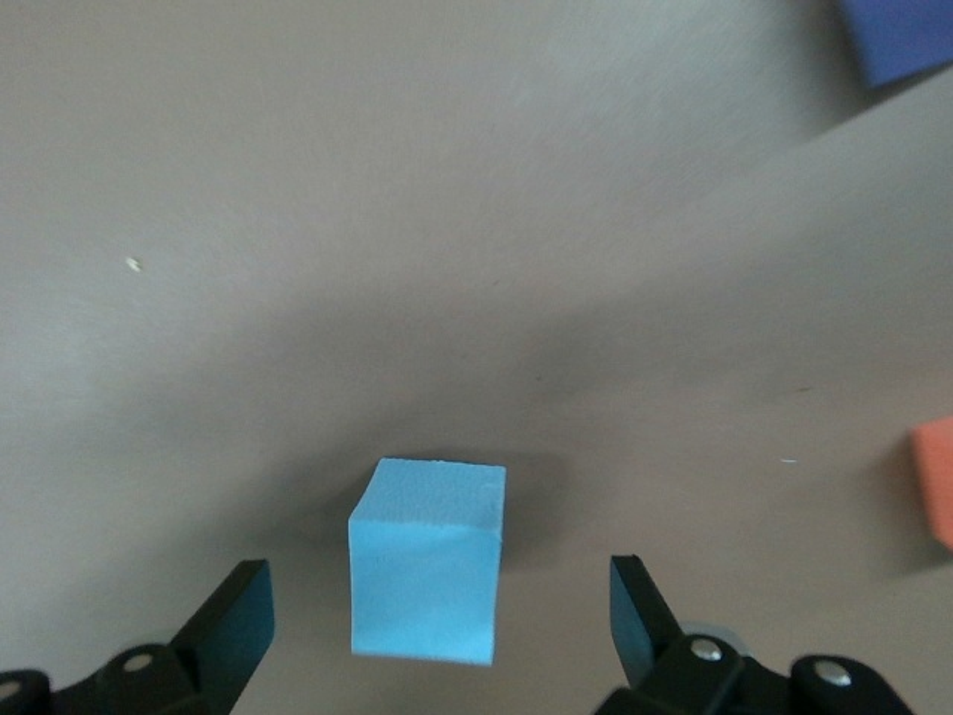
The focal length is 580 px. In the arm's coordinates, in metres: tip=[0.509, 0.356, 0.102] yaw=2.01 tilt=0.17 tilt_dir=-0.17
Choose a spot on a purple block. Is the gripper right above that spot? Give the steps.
Purple block: pixel (900, 33)
Going straight down, the gripper lands at: (475, 434)
Error right in the picture ~ 0.151 m
Error up in the picture ~ 0.156 m
Picture right, in the arm's axes = (cos(yaw), sin(yaw)) = (cos(2.01), sin(2.01)) = (-0.425, 0.905)
Picture up, in the arm's axes = (-sin(yaw), cos(yaw)) = (-0.905, -0.425)
Move = error right * picture right + error up * picture up = 0.151 * (-0.425, 0.905) + 0.156 * (-0.905, -0.425) = (-0.205, 0.070) m
Target = tip + move = (0.509, 0.356) + (-0.205, 0.070) = (0.304, 0.426) m
Length of the move = sqrt((-0.205)**2 + 0.070**2) = 0.217 m
Lined up (within 0.02 m)? 0.217 >= 0.02, so no
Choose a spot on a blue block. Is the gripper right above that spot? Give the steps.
Blue block: pixel (428, 560)
Going straight down, the gripper lands at: (475, 434)
Error right in the picture ~ -0.011 m
Error up in the picture ~ -0.020 m
Picture right, in the arm's axes = (cos(yaw), sin(yaw)) = (cos(2.01), sin(2.01)) = (-0.425, 0.905)
Picture up, in the arm's axes = (-sin(yaw), cos(yaw)) = (-0.905, -0.425)
Move = error right * picture right + error up * picture up = -0.011 * (-0.425, 0.905) + (-0.020) * (-0.905, -0.425) = (0.023, -0.001) m
Target = tip + move = (0.509, 0.356) + (0.023, -0.001) = (0.532, 0.355) m
Length of the move = sqrt(0.023**2 + (-0.001)**2) = 0.023 m
Lined up (within 0.02 m)? 0.023 >= 0.02, so no
